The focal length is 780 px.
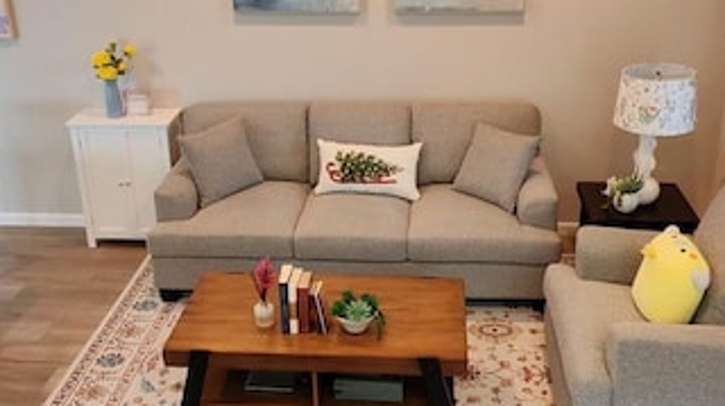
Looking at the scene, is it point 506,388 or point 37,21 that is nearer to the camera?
point 506,388

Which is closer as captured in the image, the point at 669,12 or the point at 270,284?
the point at 270,284

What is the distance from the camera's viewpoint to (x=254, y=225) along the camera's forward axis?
12.6 ft

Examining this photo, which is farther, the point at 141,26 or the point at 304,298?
the point at 141,26

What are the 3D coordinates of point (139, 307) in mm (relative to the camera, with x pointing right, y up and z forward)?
(-1133, -528, 4002)

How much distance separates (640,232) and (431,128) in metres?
1.32

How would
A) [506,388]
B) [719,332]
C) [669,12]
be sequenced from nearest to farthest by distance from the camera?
[719,332] → [506,388] → [669,12]

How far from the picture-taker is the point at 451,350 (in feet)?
9.42

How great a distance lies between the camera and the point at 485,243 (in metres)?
3.71

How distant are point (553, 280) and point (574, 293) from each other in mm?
156

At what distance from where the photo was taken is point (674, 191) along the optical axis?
392 cm

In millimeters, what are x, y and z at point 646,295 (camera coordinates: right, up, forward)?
(1075, -350, 2954)

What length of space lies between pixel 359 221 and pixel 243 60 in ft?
4.21

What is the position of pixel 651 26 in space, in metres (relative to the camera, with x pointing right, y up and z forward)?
(1.55, 0.95, 4.17)

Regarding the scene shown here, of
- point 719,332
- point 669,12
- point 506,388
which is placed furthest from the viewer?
point 669,12

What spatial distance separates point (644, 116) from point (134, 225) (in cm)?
284

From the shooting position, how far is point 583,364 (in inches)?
109

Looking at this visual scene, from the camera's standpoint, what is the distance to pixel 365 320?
292 cm

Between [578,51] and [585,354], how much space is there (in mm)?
2041

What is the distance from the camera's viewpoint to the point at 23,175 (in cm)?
485

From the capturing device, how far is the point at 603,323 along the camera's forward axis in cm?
297

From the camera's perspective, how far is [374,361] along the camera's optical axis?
9.40ft

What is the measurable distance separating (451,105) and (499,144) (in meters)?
0.42
